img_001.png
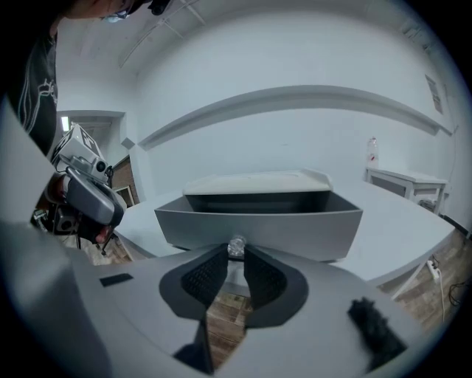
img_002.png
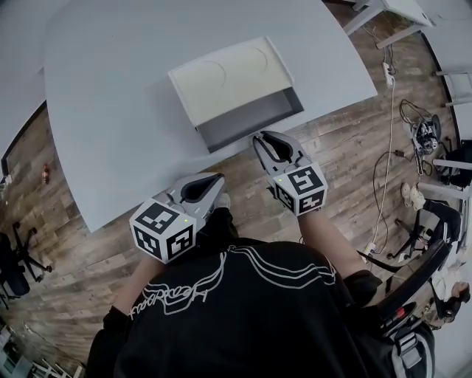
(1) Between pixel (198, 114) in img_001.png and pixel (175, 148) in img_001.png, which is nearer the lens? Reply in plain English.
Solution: Pixel (198, 114) in img_001.png is nearer.
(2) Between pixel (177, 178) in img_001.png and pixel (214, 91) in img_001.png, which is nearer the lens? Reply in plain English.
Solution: Pixel (214, 91) in img_001.png, by the look of it.
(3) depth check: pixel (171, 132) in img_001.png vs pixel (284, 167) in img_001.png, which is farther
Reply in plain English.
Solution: That would be pixel (171, 132) in img_001.png.
